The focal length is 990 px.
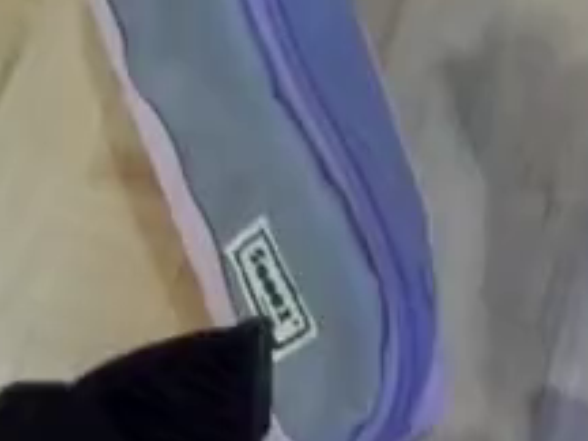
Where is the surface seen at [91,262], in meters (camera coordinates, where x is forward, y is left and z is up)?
(0.357, 0.074, -0.015)

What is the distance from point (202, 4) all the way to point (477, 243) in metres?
0.138

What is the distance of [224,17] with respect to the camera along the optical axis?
292 mm

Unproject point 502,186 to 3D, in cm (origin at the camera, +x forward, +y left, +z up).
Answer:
(37.5, -7.8, 1.2)

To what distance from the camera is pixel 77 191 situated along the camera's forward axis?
366 millimetres

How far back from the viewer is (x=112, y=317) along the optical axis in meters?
0.351

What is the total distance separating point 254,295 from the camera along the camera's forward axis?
303 mm

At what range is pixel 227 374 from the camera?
0.143 m

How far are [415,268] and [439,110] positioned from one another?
0.122 meters

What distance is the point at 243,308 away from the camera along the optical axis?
1.012ft

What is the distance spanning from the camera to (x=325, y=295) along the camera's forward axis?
283 mm

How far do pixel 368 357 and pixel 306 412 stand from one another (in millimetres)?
29

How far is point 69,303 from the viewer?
35.2 centimetres

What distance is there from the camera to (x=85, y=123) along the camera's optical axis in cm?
37.6

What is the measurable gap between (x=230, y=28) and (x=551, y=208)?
15.0 cm

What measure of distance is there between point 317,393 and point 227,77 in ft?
0.320

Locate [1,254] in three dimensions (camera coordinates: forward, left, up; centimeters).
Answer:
(35.7, 10.6, -1.2)
